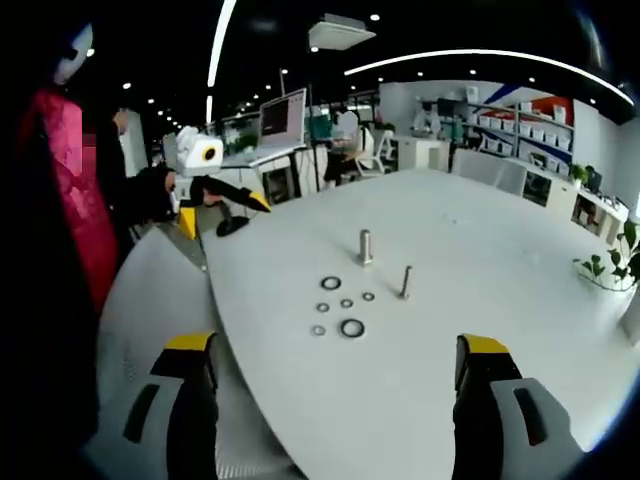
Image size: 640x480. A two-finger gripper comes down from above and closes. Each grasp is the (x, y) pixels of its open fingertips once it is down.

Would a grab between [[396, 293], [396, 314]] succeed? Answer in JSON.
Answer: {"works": false, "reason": "misses"}

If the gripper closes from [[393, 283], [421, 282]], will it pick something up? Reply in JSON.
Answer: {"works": true}

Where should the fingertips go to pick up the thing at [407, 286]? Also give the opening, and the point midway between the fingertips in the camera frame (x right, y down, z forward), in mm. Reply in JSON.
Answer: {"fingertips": [[394, 277], [419, 287]], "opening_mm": 43, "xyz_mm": [119, 58, 304]}

